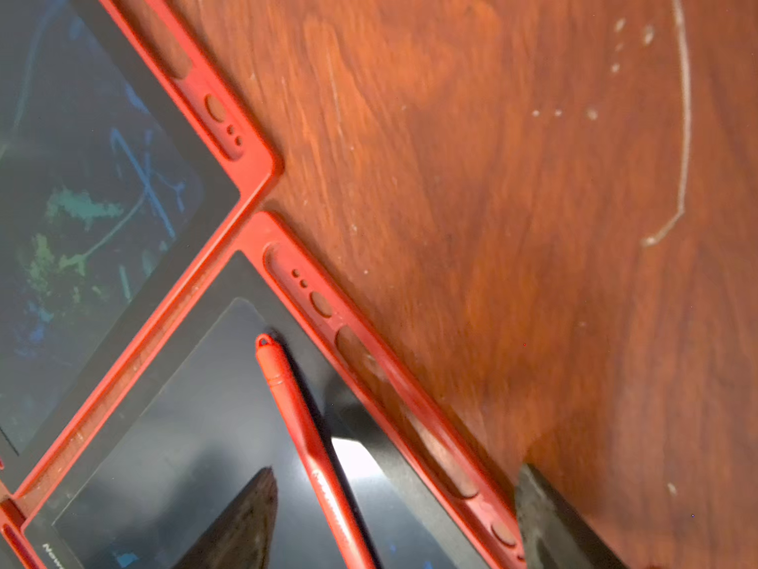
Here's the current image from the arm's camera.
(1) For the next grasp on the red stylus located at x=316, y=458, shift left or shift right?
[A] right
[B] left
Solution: B
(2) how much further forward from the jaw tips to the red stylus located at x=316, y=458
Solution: 1.0 cm
